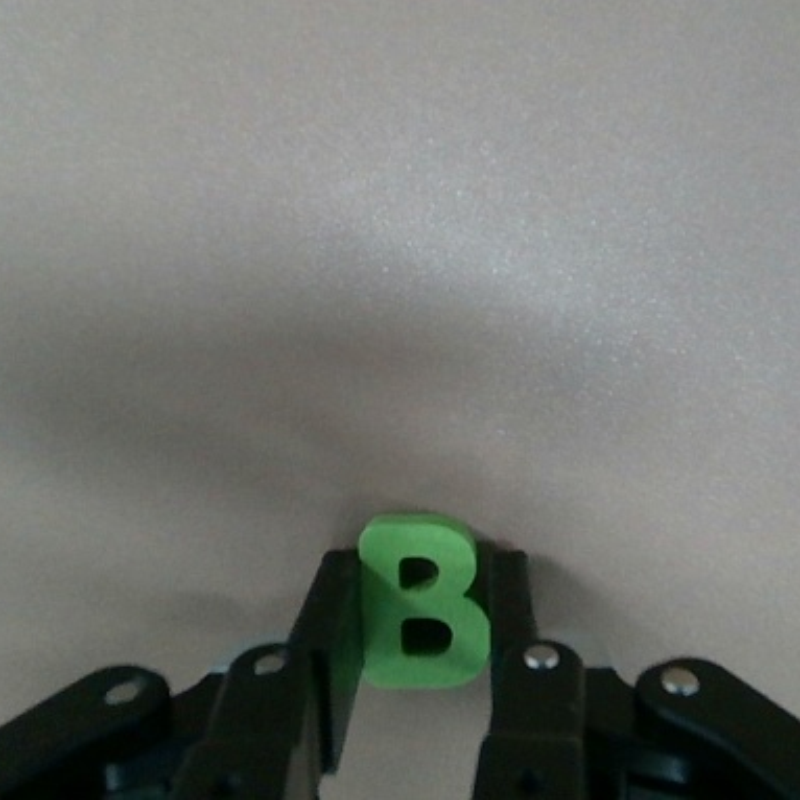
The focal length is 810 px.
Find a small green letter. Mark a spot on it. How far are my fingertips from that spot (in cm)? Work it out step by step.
Where the fingertips would meet: at (425, 596), depth ≈ 16.4 cm
Small green letter: at (425, 633), depth ≈ 14.7 cm
Forward = object depth - fingertip depth = 14.7 - 16.4 = -1.7 cm
Right of the fingertips ≈ 0.1 cm
Down from the fingertips ≈ 0.1 cm
Total distance = sqrt(forward^2 + right^2 + down^2) = sqrt((-1.7)^2 + 0.1^2 + 0.1^2) = 1.7 cm
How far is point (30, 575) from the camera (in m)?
0.152
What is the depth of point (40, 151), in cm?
15.4
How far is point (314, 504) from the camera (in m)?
0.156
